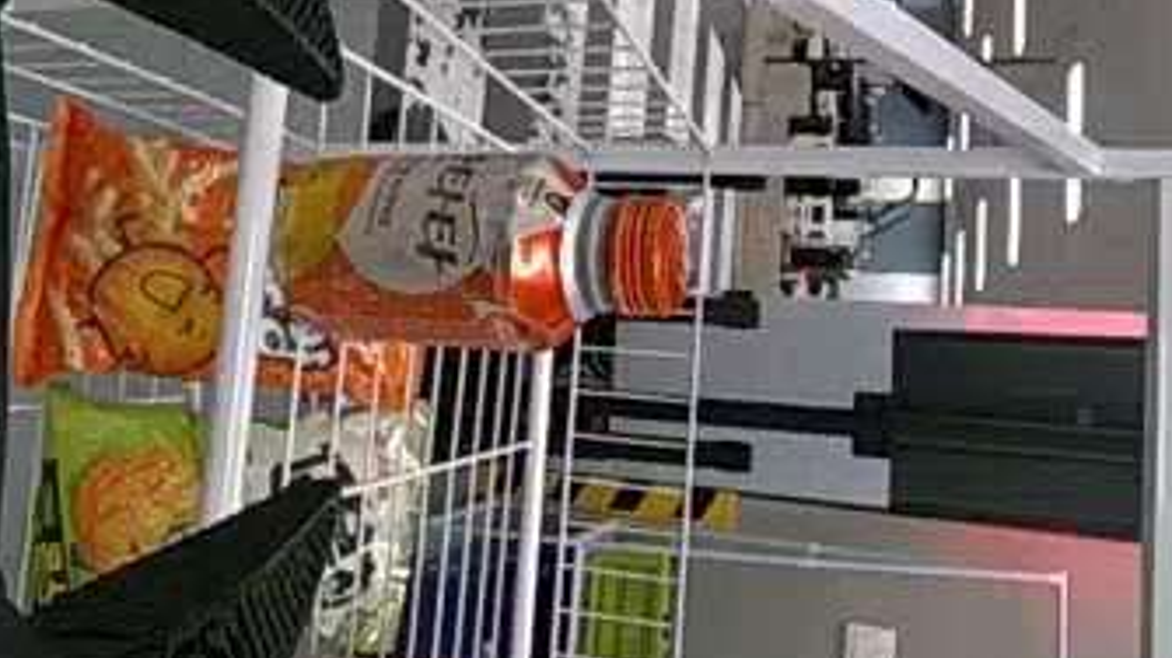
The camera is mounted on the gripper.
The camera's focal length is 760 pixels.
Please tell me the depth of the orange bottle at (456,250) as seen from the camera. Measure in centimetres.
about 22.6 cm
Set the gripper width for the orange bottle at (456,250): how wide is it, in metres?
about 0.060 m
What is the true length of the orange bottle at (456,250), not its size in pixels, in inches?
about 5.3 in
